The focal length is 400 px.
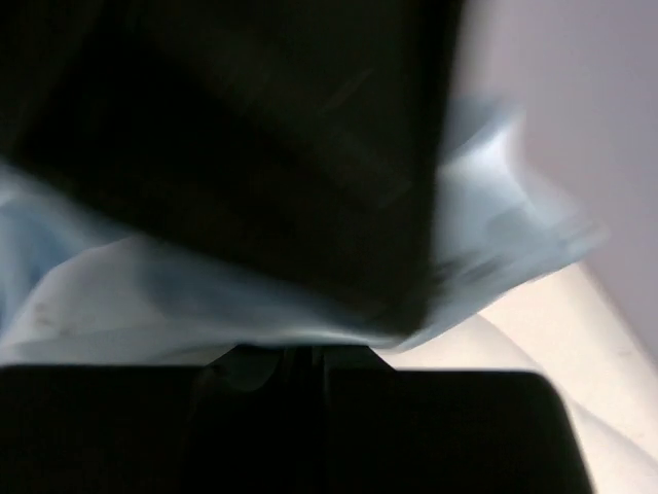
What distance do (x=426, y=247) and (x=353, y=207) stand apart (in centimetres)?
1.8

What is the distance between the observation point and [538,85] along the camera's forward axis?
375mm

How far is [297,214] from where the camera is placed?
6.3cm

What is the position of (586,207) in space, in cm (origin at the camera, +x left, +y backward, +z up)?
(-25.9, -40.1, 4.6)

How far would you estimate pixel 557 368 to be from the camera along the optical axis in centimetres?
39.9

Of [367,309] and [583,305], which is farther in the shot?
[583,305]

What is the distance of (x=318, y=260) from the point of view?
0.225 feet

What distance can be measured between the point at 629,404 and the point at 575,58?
0.343 metres

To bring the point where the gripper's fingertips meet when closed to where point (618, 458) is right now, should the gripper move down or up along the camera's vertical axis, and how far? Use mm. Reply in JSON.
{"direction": "down", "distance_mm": 186}

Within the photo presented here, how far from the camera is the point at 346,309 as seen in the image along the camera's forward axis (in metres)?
0.077

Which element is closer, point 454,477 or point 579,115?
point 454,477

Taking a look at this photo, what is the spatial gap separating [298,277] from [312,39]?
3.6cm

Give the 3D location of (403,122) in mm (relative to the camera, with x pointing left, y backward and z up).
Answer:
(-11, -61, 20)

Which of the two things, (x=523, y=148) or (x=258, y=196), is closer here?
(x=258, y=196)

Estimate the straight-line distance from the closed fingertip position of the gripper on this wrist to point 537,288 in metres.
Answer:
0.343

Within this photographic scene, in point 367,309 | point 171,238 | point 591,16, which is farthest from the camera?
point 591,16

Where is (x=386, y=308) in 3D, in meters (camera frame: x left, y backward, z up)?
(-0.011, -0.079, -0.011)

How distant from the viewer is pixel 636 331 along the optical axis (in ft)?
1.404

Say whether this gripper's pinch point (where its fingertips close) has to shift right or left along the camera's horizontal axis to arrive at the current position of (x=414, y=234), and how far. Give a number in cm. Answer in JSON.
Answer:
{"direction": "right", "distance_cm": 2.2}

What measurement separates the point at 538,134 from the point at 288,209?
41.9 centimetres

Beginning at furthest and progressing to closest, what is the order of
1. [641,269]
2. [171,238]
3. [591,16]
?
[641,269], [591,16], [171,238]

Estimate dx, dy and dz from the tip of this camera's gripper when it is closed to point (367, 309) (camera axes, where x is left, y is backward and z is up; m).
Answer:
(-0.014, 0.072, 0.006)

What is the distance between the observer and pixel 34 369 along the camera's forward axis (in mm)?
34

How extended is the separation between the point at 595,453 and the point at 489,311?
0.566ft

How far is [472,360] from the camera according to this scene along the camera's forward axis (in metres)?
0.380

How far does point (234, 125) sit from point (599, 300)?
485mm

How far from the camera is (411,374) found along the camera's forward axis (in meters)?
0.033
